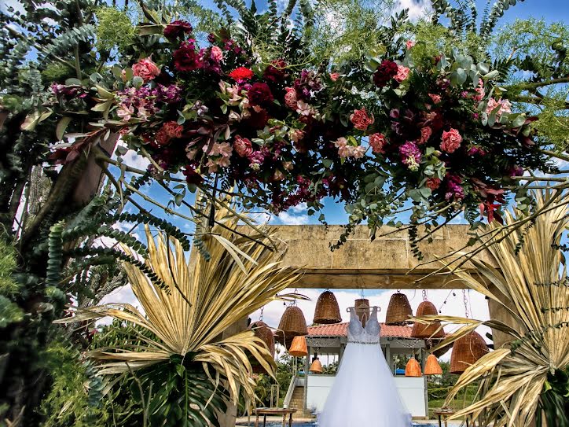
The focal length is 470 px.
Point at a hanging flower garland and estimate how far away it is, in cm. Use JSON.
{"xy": [320, 126], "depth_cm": 190.6}
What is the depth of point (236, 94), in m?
1.808
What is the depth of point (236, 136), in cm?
185.8
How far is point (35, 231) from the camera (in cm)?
163.4
